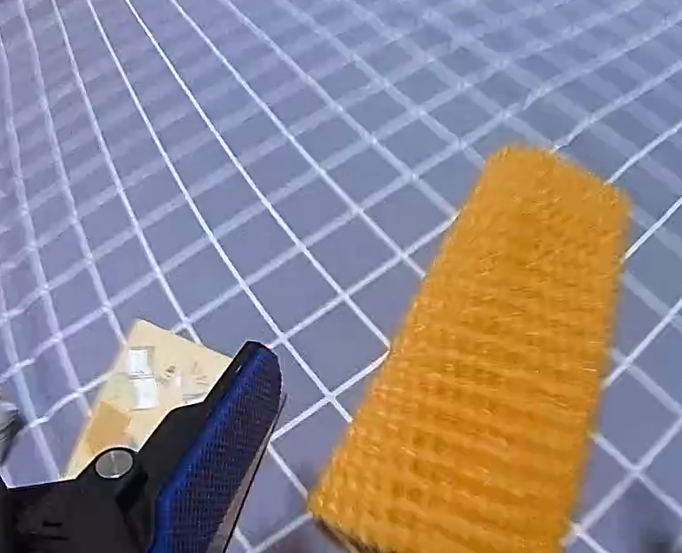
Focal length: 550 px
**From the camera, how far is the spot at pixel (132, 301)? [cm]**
Its depth is about 20.9cm.

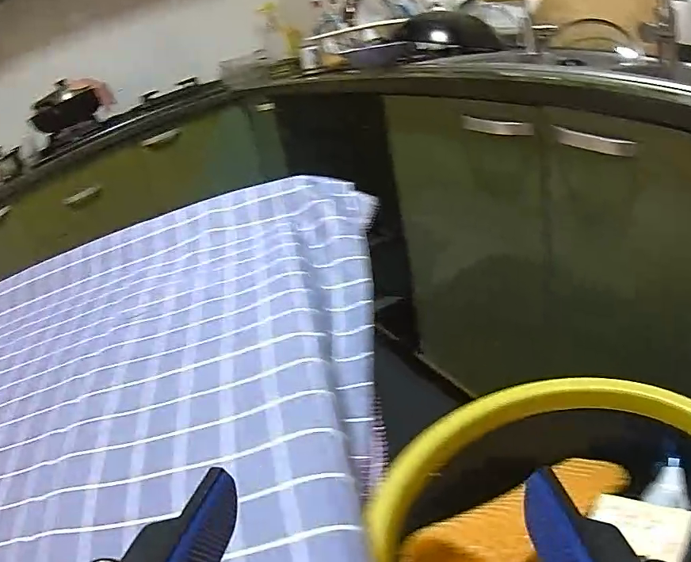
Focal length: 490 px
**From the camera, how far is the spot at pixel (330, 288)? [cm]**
Its depth is about 38.5cm.

